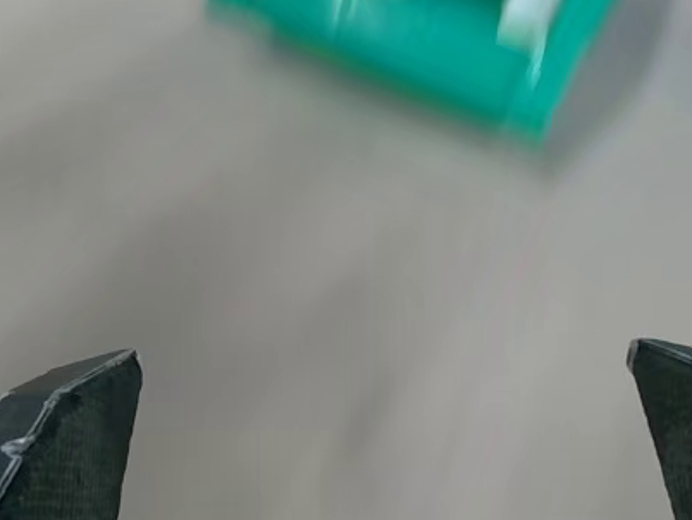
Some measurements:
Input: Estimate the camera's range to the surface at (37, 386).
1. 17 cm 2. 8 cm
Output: 2
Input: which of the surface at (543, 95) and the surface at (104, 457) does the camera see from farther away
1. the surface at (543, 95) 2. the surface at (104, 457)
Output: 1
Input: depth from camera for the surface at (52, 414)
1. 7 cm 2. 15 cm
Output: 1
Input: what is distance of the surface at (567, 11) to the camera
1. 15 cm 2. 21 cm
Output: 2
